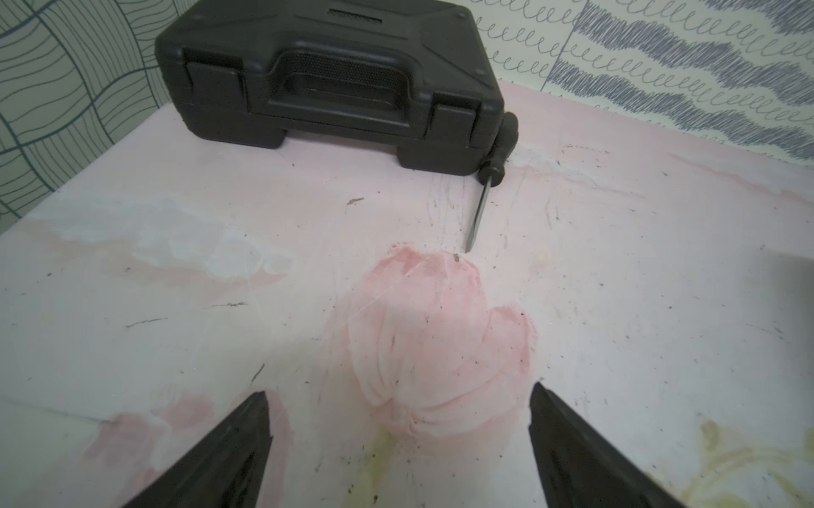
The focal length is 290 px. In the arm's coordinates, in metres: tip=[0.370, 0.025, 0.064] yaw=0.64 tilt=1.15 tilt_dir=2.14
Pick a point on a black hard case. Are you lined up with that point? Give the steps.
Black hard case: at (330, 79)
Where the gripper would land if lowered vertically: (384, 432)
Offset right in the picture ≈ -0.052 m
Offset up in the picture ≈ 0.198 m
Picture right, in the arm's axes = (cos(yaw), sin(yaw)) = (cos(0.64), sin(0.64)) = (0.802, 0.597)
Picture up, in the arm's axes = (-sin(yaw), cos(yaw)) = (-0.597, 0.802)
Move = offset right × picture right + offset up × picture up = -0.052 × (0.802, 0.597) + 0.198 × (-0.597, 0.802) = (-0.160, 0.128) m
Target = tip + move = (0.370, 0.025) + (-0.160, 0.128) = (0.210, 0.153) m
Length of the move = √((-0.160)² + 0.128²) = 0.205 m
Lined up (within 0.02 m)? 0.205 ≥ 0.02, so no
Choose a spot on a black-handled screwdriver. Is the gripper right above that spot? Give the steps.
Black-handled screwdriver: at (493, 167)
Where the gripper would land if lowered vertically: (384, 432)
Offset right in the picture ≈ 0.080 m
Offset up in the picture ≈ 0.171 m
Picture right, in the arm's axes = (cos(yaw), sin(yaw)) = (cos(0.64), sin(0.64)) = (0.802, 0.597)
Picture up, in the arm's axes = (-sin(yaw), cos(yaw)) = (-0.597, 0.802)
Move = offset right × picture right + offset up × picture up = 0.080 × (0.802, 0.597) + 0.171 × (-0.597, 0.802) = (-0.038, 0.185) m
Target = tip + move = (0.370, 0.025) + (-0.038, 0.185) = (0.332, 0.210) m
Length of the move = √((-0.038)² + 0.185²) = 0.189 m
Lined up (within 0.02 m)? 0.189 ≥ 0.02, so no
